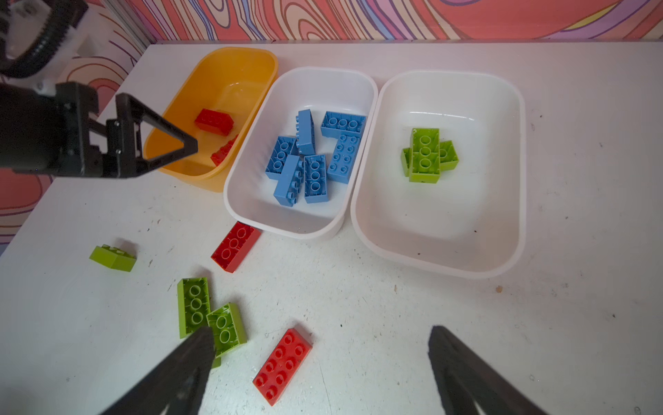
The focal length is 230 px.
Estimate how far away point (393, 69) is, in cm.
41.3
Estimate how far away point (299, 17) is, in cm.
48.5
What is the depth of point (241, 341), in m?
0.274
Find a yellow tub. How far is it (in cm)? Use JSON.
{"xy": [229, 82], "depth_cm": 46.4}
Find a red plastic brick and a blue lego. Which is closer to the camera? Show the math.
Red plastic brick: at (293, 348), depth ≈ 25.9 cm
Blue lego: at (288, 185), depth ≈ 32.0 cm
Compare the depths: 25.9 < 32.0
Closer to the camera: red plastic brick
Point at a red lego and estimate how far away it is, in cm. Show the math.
Position in the image: (212, 121)
Edge pixels: (197, 117), (232, 126)
Apparent size = √((232 − 197)² + (126 − 117)²) = 36 px
True size ≈ 6.8 cm
Distance from the camera = focal length × true size ÷ apparent size = 230 × 6.8 ÷ 36 = 43.4 cm
